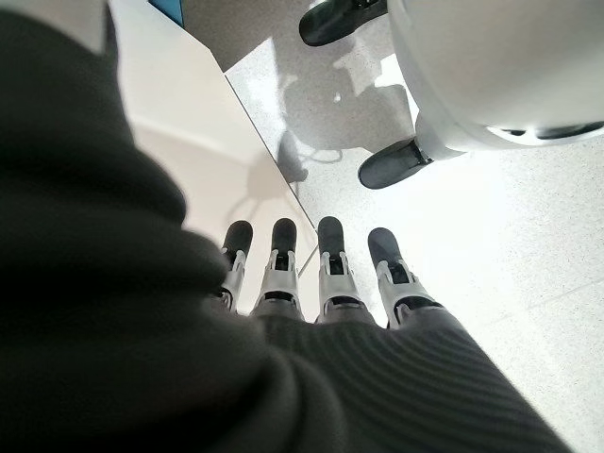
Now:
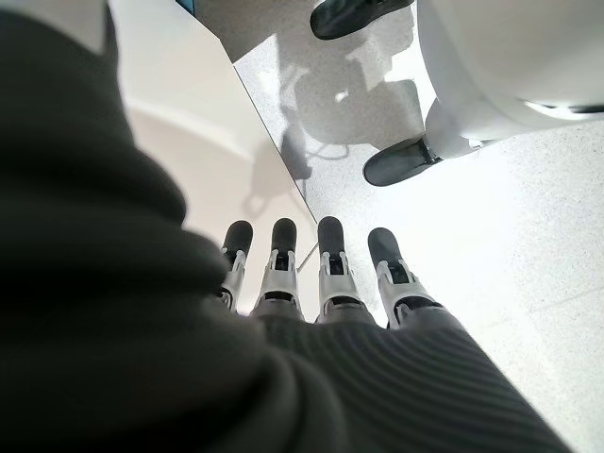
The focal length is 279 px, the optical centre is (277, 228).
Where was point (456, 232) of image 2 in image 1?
[452, 231]
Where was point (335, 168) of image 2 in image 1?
[330, 172]
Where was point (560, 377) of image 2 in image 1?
[562, 371]
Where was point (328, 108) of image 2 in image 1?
[321, 113]
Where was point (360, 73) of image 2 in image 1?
[350, 78]
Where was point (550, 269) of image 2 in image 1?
[547, 264]
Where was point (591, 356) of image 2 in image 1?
[591, 349]
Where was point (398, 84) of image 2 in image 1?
[388, 88]
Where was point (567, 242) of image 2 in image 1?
[562, 236]
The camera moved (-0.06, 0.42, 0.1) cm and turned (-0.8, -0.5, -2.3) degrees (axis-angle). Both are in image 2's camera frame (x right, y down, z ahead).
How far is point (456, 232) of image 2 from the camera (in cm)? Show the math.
Match in image 1: (452, 231)
Lens distortion: small
Without the rotation = (452, 231) rotated by (0.8, 0.5, 2.3) degrees = (455, 234)
Disparity in y = 234 - 232 = 2 px, too small to triangulate
Depth by eye ~ 52.3 cm
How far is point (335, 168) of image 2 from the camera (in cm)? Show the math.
Match in image 1: (330, 172)
Lens distortion: small
Without the rotation = (330, 172) rotated by (0.8, 0.5, 2.3) degrees = (335, 170)
Disparity in y = 170 - 168 = 2 px, too small to triangulate
Depth by eye ~ 56.2 cm
